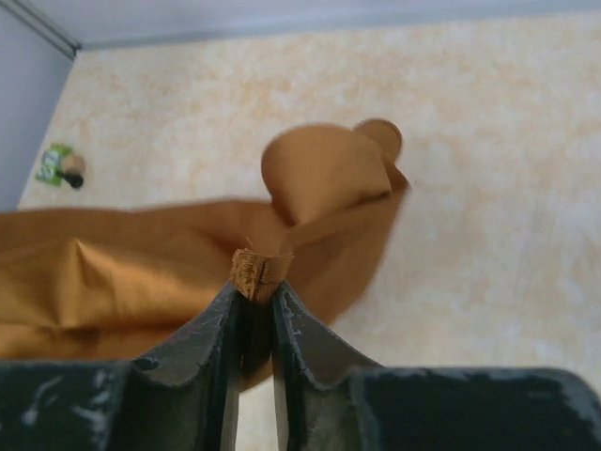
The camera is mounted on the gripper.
From the camera, how far is the small green toy at (61, 167) in millimetres? Tell me briefly. Answer: Depth: 641 mm.
What depth does the camera see the spot at (329, 40) at in millimetres? Tell me briefly. Answer: Approximately 545 mm.
Estimate how far the spot at (329, 40) lies from the small green toy at (61, 167) in the physical scene. In millimetres, please. Answer in a sentence. Answer: It's about 468 mm.
Please verify whether the lens is less than 300 mm from the spot at (408, 91). Reply YES or NO. Answer: NO
What distance is the spot at (110, 87) from the camera at in millimetres? Tell me briefly. Answer: Roughly 682 mm.
Can you tell if the spot at (64, 147) is closer to the camera than the spot at (564, 267)? Reply YES or NO. Answer: NO
